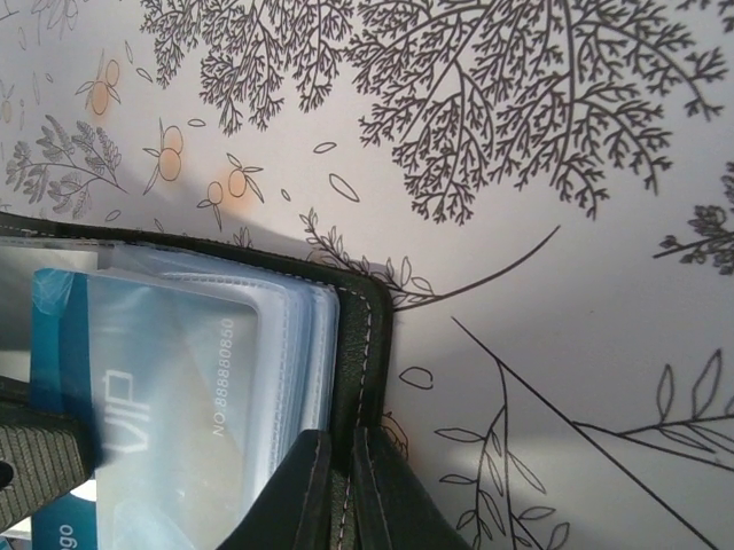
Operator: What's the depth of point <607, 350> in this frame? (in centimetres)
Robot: Estimated at 7.1cm.
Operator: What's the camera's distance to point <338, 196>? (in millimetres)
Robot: About 98mm from the camera.
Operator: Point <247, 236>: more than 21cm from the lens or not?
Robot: nope
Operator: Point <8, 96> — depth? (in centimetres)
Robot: Close to 20.5cm.
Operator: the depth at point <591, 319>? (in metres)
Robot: It's about 0.072m away.
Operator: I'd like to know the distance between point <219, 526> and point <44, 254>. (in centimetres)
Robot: Looks like 8.0cm.
